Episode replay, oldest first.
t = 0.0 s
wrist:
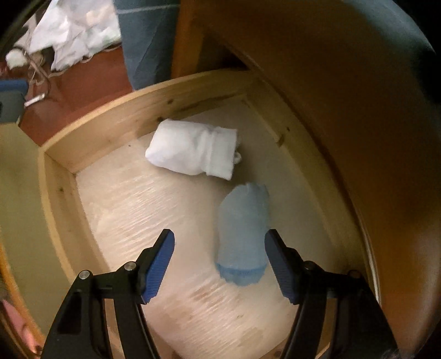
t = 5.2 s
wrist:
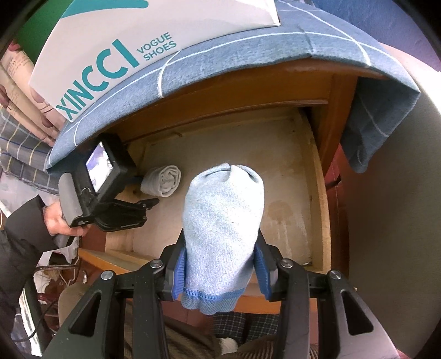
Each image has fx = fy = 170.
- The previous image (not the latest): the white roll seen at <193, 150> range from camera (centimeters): 15.4
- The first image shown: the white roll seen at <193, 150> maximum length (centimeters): 9.0
